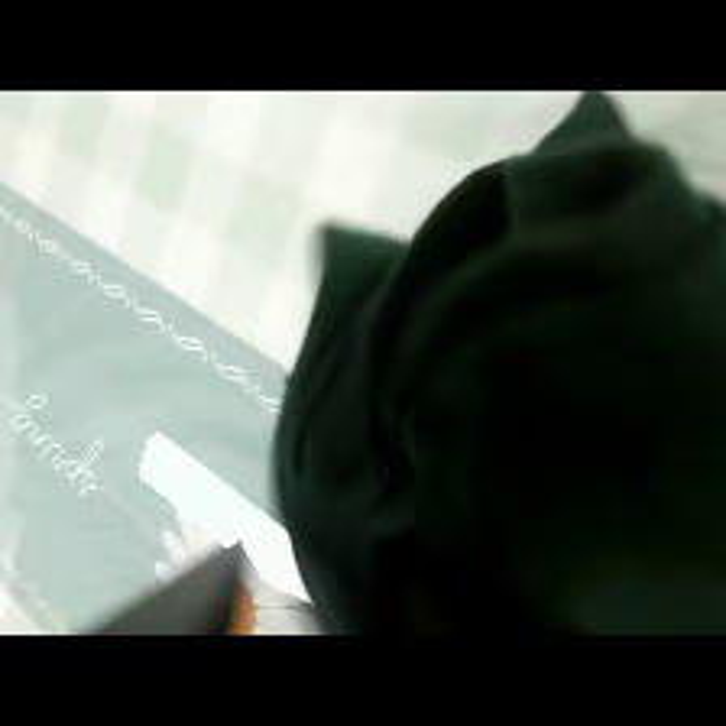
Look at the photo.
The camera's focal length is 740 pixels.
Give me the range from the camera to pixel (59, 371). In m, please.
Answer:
~0.48 m
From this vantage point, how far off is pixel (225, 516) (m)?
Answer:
~0.39 m
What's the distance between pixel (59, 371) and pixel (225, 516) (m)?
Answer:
~0.17 m
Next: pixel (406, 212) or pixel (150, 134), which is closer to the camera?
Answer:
pixel (406, 212)
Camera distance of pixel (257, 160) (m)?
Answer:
~0.35 m
